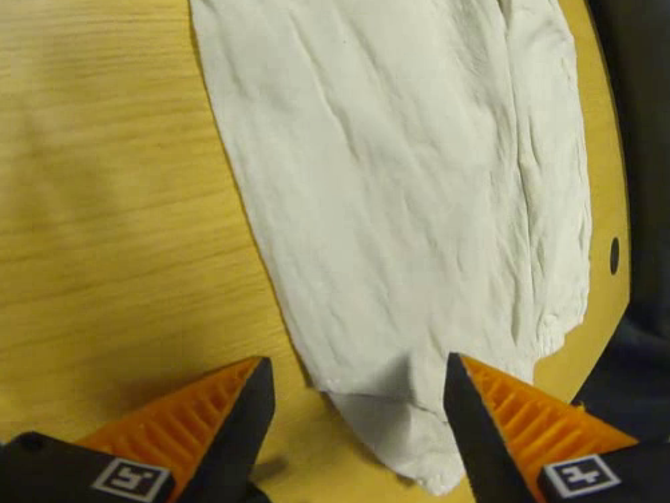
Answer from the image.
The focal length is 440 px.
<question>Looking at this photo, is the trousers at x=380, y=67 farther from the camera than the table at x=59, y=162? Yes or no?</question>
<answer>yes</answer>
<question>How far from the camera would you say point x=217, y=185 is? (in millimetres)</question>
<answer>137</answer>
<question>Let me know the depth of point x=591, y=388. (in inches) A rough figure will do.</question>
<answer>30</answer>
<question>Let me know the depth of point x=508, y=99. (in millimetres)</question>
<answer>226</answer>
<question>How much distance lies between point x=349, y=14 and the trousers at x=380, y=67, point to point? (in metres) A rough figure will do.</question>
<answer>0.03</answer>
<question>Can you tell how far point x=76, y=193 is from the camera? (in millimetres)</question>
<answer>107</answer>
